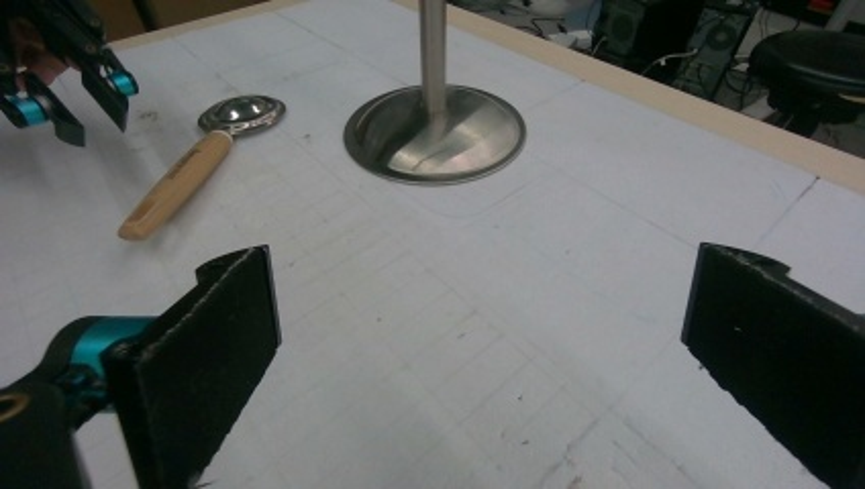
**Do you know how wide the wooden handle at <178, 184> is? (Unit: inches) Format: JSON**
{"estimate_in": 0.8}

